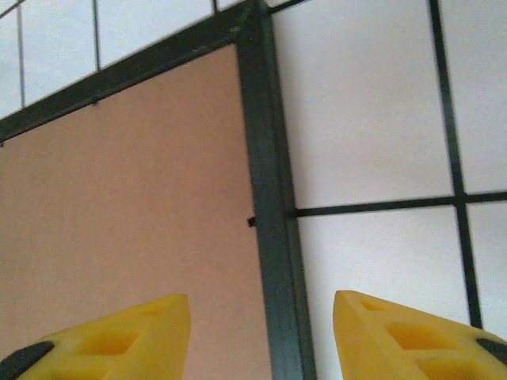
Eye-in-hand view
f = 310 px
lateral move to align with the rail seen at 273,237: 0.3 in to the right.
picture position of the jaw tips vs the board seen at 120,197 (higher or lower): Lower.
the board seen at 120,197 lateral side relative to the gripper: Left.
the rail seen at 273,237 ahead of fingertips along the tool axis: 2.1 in.
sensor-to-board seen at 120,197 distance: 8.0 in.
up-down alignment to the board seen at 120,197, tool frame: 0.8 in down.
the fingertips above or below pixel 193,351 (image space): Above.
